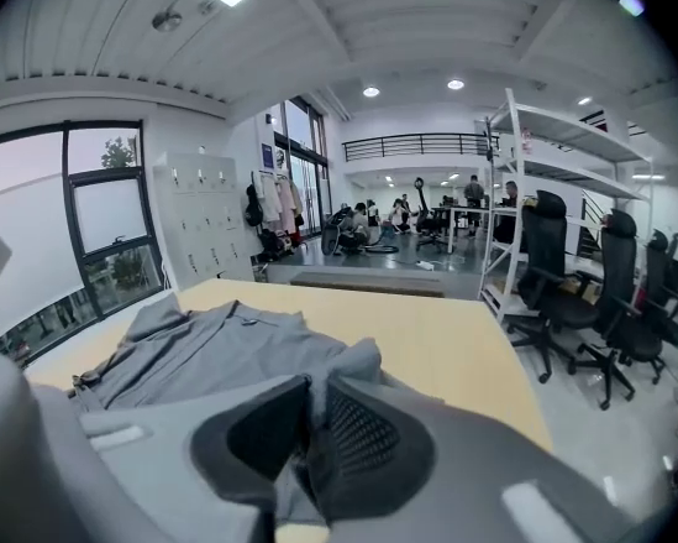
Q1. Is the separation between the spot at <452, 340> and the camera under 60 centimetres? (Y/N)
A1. Y

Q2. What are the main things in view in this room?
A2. Gripper, table, grey garment, lockers, office chairs, shelving rack, hanging clothes, windows, people

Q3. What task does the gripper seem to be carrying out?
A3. It seems to be handling a grey garment on a table, perhaps to fold or straighten it.

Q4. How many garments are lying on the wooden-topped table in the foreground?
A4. There is one garment on the table.

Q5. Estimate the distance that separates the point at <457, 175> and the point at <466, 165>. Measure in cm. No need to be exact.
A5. roughly 56 centimetres

